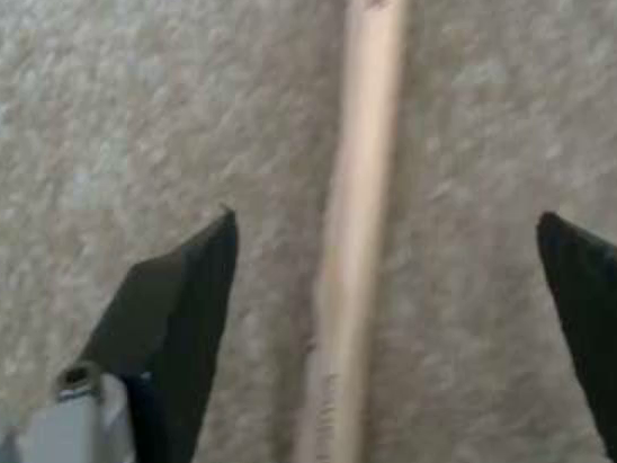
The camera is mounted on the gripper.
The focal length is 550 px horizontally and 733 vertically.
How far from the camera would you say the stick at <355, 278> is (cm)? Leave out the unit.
17.7

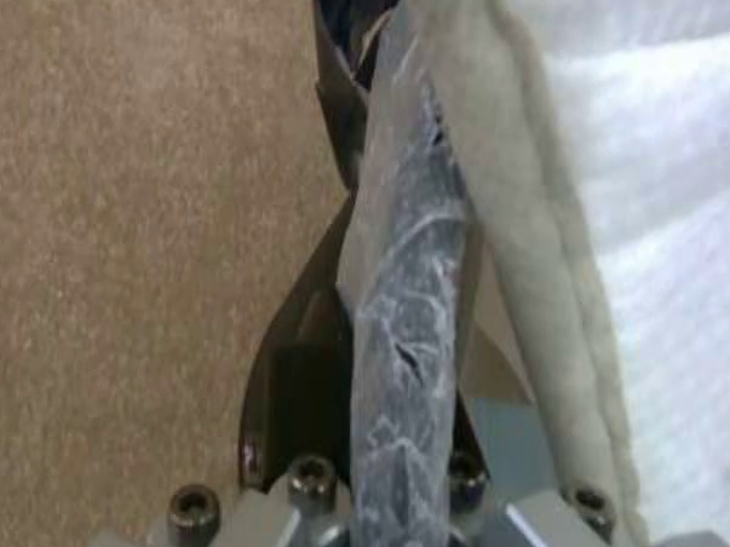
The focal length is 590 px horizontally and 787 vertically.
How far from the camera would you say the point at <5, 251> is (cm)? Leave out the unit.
37.2

